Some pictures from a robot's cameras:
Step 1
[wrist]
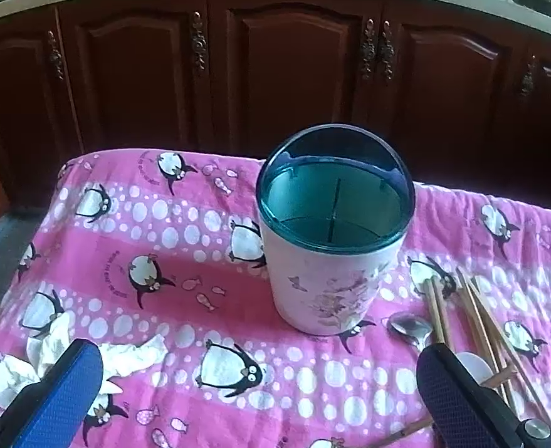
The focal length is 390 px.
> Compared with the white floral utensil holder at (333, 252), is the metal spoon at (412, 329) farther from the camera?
yes
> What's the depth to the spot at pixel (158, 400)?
26.6 centimeters
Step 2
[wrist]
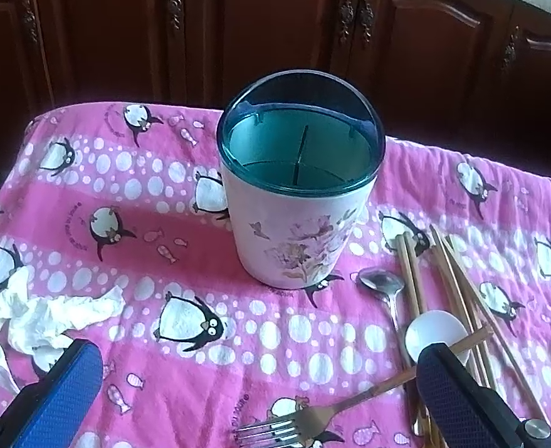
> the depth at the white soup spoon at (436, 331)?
28.3 centimeters
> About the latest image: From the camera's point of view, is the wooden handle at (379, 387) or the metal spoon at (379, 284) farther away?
the metal spoon
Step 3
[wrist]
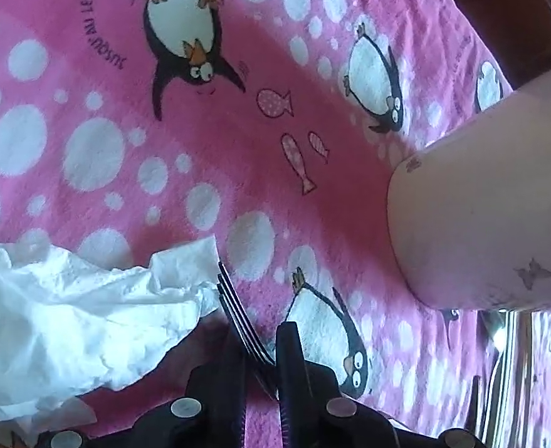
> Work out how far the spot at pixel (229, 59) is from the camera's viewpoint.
14.0 centimeters
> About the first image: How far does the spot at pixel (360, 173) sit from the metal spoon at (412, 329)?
14.8 centimeters
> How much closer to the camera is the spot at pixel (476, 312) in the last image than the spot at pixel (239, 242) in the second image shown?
8.0 centimeters
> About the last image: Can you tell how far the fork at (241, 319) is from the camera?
11.7 centimeters
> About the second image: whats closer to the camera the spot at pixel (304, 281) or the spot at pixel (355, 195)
the spot at pixel (355, 195)
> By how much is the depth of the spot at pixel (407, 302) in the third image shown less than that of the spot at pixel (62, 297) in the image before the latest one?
8.0 centimeters
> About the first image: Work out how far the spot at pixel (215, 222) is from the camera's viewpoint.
41.4 centimeters
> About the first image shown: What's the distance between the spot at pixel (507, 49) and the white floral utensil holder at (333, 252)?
89.3 centimeters
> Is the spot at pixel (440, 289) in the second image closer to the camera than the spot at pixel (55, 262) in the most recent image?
no
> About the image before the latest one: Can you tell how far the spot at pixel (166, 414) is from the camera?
22.9 centimeters
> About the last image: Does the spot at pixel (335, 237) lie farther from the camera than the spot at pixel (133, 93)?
yes
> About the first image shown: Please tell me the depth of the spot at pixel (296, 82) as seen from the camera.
89.9 centimeters
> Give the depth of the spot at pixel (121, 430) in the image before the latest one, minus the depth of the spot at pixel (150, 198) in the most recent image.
10.3 centimeters
